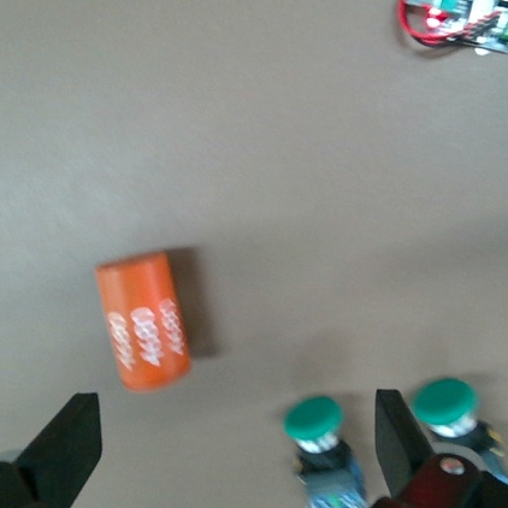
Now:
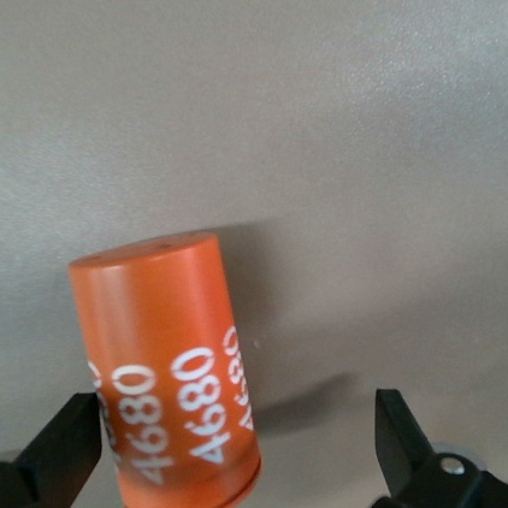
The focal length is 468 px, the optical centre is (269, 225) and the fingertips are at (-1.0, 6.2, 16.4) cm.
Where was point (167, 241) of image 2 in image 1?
[141, 255]
